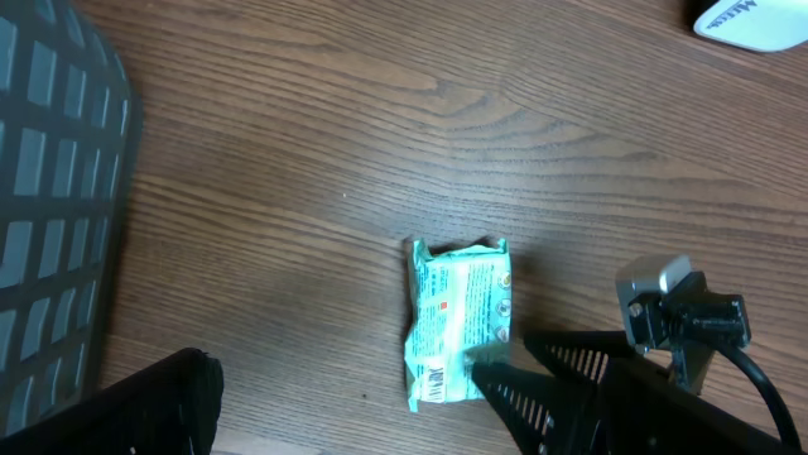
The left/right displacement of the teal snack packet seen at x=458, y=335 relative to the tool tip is 3.7 centimetres right.
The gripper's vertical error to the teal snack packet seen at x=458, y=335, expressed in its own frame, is 11.9 centimetres down.
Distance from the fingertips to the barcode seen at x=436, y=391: 21.4 centimetres.
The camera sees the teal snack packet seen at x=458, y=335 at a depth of 28.5 centimetres.
